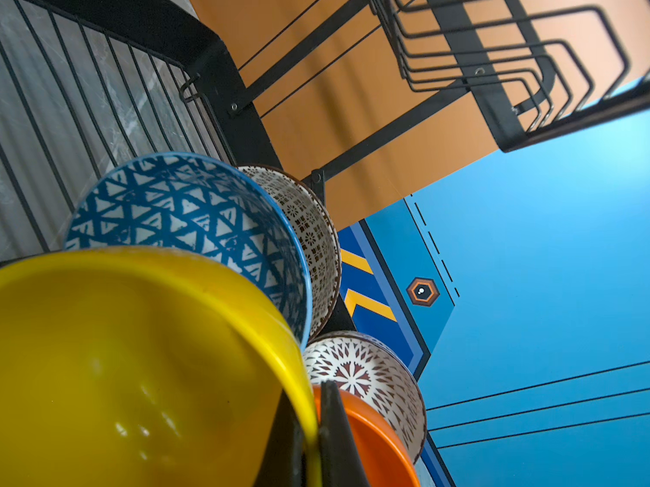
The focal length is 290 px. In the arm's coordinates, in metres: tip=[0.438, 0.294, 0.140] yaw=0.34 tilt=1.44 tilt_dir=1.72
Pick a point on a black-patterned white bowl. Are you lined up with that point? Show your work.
Black-patterned white bowl: at (346, 358)
Going straight down, the gripper lands at: (200, 435)
Offset right in the image ~ 0.121 m
Offset up in the image ~ 0.084 m
Image right, in the arm's axes = (cos(yaw), sin(yaw)) = (cos(0.34), sin(0.34)) = (0.943, 0.333)
Image up, in the arm's axes = (-sin(yaw), cos(yaw)) = (-0.333, 0.943)
Move = offset right * image right + offset up * image up = 0.121 * (0.943, 0.333) + 0.084 * (-0.333, 0.943) = (0.086, 0.120) m
Goal = tip + move = (0.438, 0.294) + (0.086, 0.120) = (0.524, 0.414) m
Length of the move = sqrt(0.086**2 + 0.120**2) = 0.148 m
Lined up (within 0.02 m)? 0.148 >= 0.02, so no
